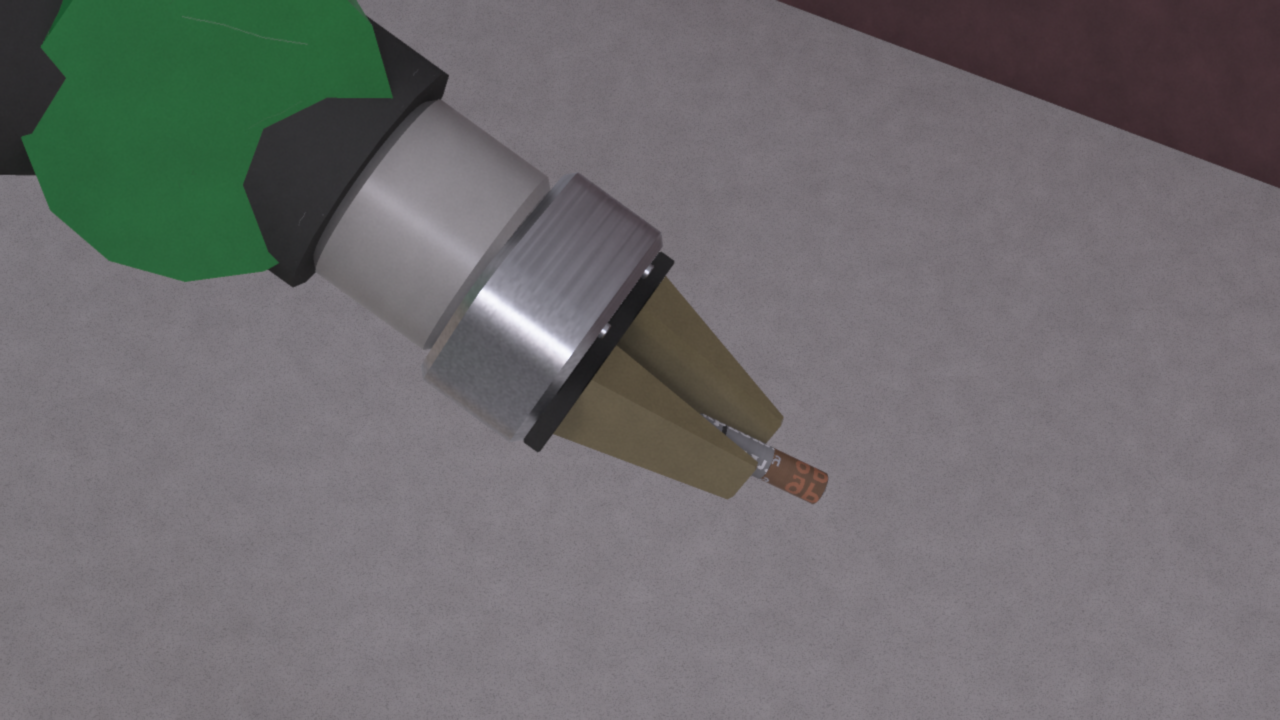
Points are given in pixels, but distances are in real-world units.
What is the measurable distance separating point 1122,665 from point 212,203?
1442mm

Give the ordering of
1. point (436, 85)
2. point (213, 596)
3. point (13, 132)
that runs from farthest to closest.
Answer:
point (213, 596) → point (436, 85) → point (13, 132)

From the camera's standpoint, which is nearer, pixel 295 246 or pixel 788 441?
pixel 295 246

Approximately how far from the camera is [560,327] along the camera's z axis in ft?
2.044

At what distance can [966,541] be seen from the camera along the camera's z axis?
208.3 cm

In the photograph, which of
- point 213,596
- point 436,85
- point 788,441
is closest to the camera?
point 436,85

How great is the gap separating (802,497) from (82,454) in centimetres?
161.4

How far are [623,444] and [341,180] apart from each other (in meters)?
0.113

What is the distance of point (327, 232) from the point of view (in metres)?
0.638

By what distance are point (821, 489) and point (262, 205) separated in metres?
0.186

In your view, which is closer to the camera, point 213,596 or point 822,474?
point 822,474

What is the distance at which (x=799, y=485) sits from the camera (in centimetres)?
66.2

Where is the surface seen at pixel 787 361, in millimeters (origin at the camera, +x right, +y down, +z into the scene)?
(158, 2, 2365)

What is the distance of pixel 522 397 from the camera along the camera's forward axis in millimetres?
633

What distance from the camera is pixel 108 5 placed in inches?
23.21

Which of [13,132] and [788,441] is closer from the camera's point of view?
[13,132]

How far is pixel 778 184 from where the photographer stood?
107.98 inches

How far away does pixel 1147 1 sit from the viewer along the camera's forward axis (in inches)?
111.21

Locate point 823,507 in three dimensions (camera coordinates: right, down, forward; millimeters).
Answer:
(177, 142, 2125)

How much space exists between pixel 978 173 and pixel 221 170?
2241mm

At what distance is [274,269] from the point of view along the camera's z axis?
0.653m

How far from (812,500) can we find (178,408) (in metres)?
1.662

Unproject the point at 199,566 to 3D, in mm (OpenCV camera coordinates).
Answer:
(-402, 188, 2010)
